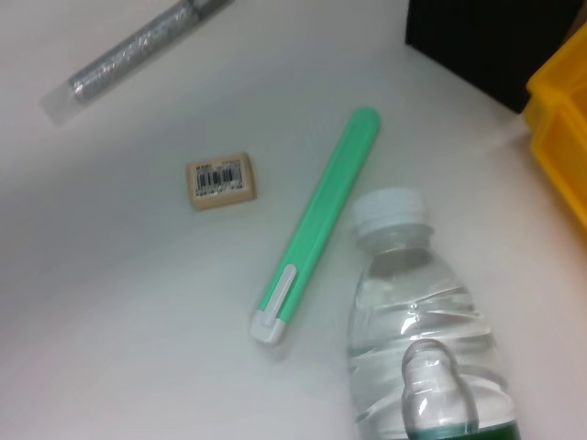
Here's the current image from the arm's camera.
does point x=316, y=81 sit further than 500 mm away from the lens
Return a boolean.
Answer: false
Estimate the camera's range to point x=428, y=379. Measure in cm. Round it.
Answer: Roughly 21 cm.
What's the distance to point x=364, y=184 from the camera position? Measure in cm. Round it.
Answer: Point x=364, y=184 sits about 28 cm away.
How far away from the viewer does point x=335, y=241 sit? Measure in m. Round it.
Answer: Depth: 0.27 m.
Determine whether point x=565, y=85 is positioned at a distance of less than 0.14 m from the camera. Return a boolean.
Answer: false
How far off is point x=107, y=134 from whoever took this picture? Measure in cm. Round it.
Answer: Around 30 cm.
